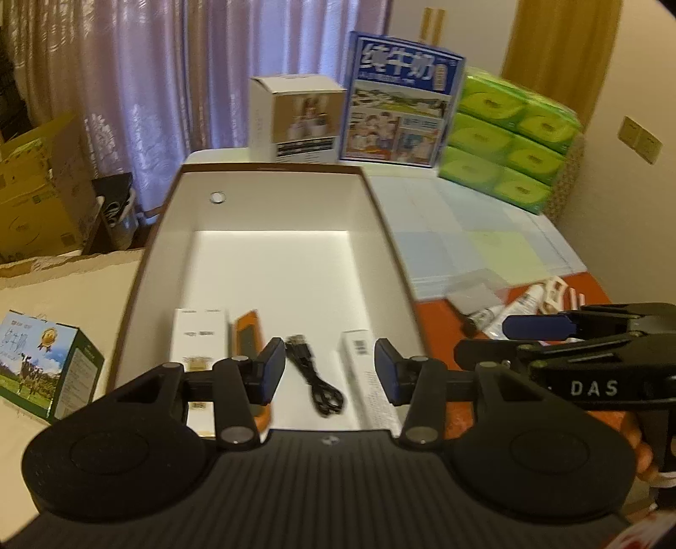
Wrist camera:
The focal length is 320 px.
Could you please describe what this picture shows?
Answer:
The picture shows a black gripper in front of an open, white-lined box containing a coiled cable and other small items, with cartons, green packages and a curtain beyond it.
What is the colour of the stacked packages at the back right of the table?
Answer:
Green
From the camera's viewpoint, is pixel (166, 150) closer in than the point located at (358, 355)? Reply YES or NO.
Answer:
NO.
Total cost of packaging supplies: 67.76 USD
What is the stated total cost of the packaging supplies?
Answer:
67.76 USD
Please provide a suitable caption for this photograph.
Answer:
A robotic gripper is positioned before an open box holding several small items.
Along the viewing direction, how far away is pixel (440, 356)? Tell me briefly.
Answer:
It's roughly 14.2 in from the lens.
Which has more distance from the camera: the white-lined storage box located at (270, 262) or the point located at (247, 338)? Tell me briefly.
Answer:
It would be the white-lined storage box.
